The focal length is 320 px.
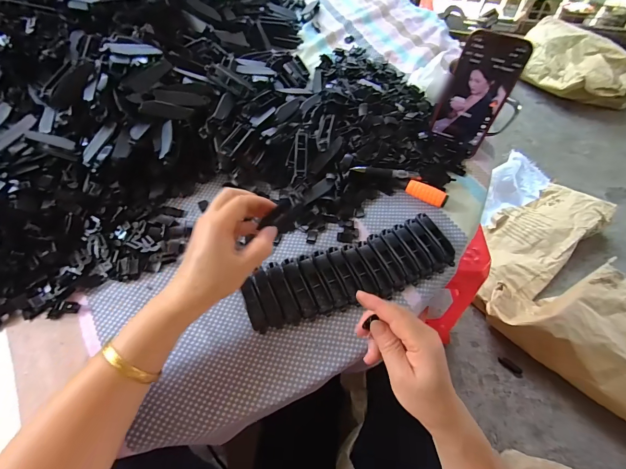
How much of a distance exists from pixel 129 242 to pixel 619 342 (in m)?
1.340

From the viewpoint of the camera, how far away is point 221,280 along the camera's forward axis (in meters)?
0.277

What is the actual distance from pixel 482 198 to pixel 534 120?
5.861ft

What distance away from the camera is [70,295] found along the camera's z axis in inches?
14.23

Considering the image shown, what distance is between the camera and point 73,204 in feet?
1.272

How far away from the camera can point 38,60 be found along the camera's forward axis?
435 mm

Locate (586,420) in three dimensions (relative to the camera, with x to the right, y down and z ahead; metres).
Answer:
(0.853, 0.582, 1.003)

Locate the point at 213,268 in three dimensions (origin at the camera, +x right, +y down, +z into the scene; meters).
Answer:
(-0.085, 0.029, 0.275)

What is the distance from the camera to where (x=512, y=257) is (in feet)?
4.172

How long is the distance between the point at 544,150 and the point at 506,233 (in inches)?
29.33

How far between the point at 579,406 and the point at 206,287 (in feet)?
4.180

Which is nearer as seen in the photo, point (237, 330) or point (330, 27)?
point (237, 330)

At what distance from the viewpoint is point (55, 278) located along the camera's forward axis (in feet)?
1.184

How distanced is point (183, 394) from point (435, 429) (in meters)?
0.241

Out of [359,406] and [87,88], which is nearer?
[87,88]

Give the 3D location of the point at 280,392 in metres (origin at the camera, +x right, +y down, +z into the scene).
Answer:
(-0.033, 0.158, 0.321)

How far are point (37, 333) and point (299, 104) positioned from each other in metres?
0.446

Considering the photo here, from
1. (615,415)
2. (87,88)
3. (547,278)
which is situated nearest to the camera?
(87,88)

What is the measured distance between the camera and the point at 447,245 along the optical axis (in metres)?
0.394

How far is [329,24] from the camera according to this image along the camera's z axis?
69.0 centimetres

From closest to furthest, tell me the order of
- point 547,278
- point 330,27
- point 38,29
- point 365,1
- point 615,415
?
point 38,29
point 330,27
point 365,1
point 615,415
point 547,278

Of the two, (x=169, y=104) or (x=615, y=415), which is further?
(x=615, y=415)

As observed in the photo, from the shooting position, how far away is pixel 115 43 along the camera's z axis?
416 mm
